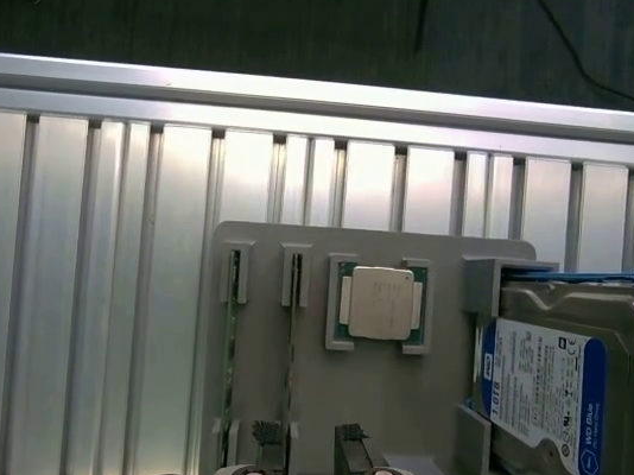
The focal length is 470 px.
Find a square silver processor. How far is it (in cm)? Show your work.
Location: (380, 309)
Edge pixels: (378, 339), (385, 268)
Size in pixels = sqrt((385 - 378)**2 + (339 - 268)**2) = 71 px
Actual size ~ 4.3 cm
Depth = focal length * actual size / size in pixels = 470 * 4.3 / 71 = 28.5 cm
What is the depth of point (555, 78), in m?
1.211
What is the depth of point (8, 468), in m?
0.296
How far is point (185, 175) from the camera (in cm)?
30.1
